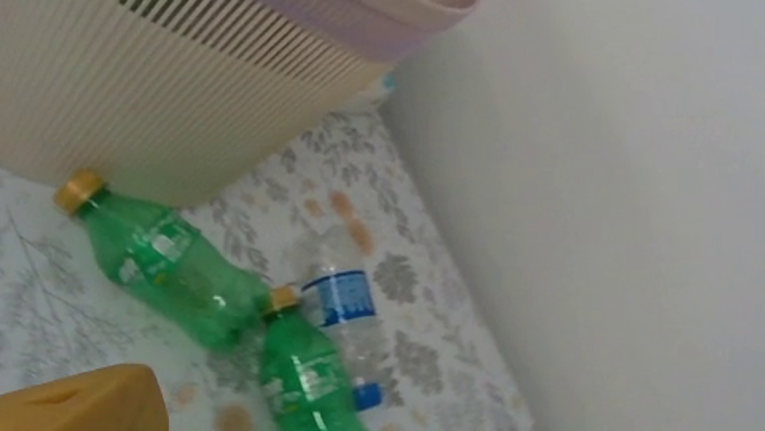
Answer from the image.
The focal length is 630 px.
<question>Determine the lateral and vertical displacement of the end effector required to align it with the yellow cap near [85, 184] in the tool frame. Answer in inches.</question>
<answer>To center the yellow cap near [85, 184] on the tool axis, the gripper moves 10.5 in to the left and 5.0 in down.</answer>
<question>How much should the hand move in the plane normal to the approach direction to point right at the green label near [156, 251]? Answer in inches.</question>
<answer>To center the green label near [156, 251] on the tool axis, the gripper moves 8.5 in to the left and 6.6 in down.</answer>
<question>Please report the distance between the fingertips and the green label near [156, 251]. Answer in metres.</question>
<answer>The fingertips are 0.396 m from the green label near [156, 251].</answer>
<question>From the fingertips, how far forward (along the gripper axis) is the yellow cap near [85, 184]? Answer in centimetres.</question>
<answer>About 30.6 cm, forward only.</answer>
